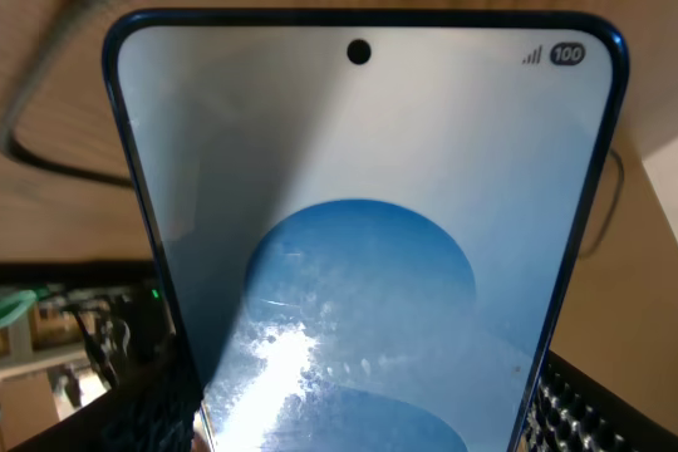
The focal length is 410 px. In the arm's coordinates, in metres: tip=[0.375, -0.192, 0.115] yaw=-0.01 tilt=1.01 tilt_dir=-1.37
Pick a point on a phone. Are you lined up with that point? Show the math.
Phone: pixel (367, 146)
Spot straight below the gripper: (359, 370)
Error right in the image ≈ 0.014 m
Error up in the image ≈ 0.038 m
Image right, in the arm's axes = (cos(yaw), sin(yaw)) = (cos(-0.01), sin(-0.01)) = (1.000, -0.010)
Image up, in the arm's axes = (-sin(yaw), cos(yaw)) = (0.010, 1.000)
Move = error right × image right + error up × image up = 0.014 × (1.000, -0.010) + 0.038 × (0.010, 1.000) = (0.014, 0.038) m
Target = tip + move = (0.375, -0.192) + (0.014, 0.038) = (0.389, -0.154) m
Distance to move = √(0.014² + 0.038²) = 0.040 m
Lined up (within 0.02 m)? 0.040 ≥ 0.02, so no
